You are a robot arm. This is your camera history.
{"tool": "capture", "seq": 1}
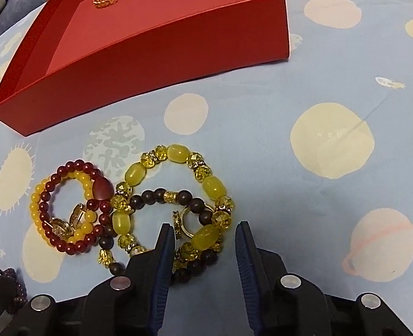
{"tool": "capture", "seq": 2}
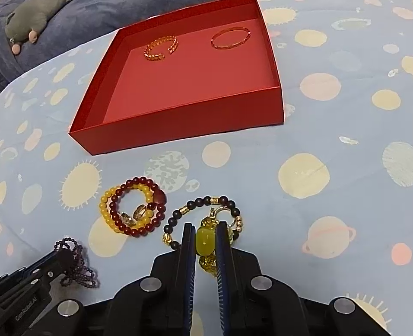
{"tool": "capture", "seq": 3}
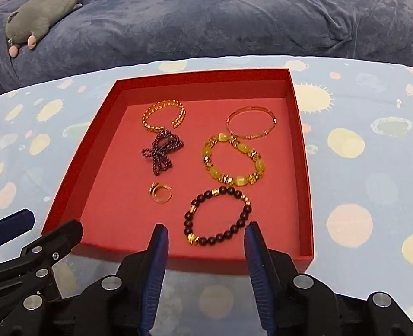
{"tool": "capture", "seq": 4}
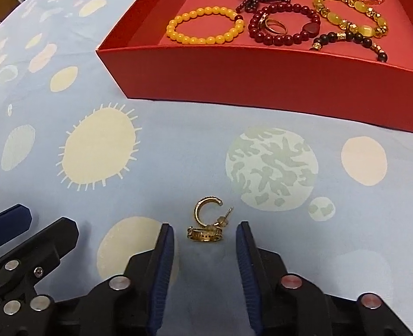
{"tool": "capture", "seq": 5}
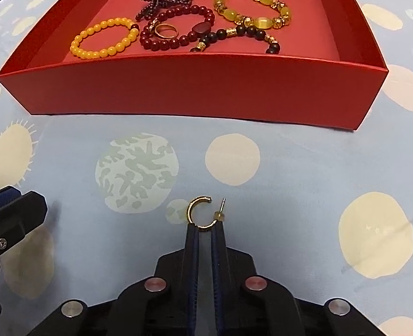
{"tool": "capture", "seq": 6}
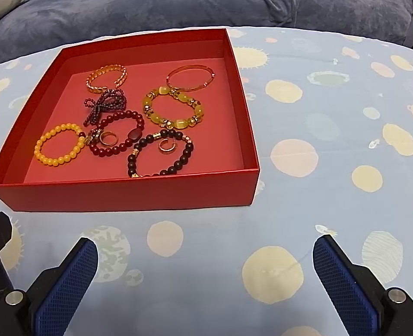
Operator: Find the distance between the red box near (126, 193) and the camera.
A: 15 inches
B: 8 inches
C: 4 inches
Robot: B
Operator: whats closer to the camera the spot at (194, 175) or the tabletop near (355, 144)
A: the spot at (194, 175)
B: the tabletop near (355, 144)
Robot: A
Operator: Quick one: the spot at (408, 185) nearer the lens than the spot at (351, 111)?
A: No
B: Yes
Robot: B
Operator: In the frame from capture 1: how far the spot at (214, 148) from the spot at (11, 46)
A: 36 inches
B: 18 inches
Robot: B
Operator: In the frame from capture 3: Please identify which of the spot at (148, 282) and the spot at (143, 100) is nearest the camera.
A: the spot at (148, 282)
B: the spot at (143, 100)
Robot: A
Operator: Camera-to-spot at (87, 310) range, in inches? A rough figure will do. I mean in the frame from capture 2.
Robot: 3 inches.
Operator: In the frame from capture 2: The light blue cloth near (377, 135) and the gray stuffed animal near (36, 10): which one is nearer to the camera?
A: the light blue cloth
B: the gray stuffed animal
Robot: A
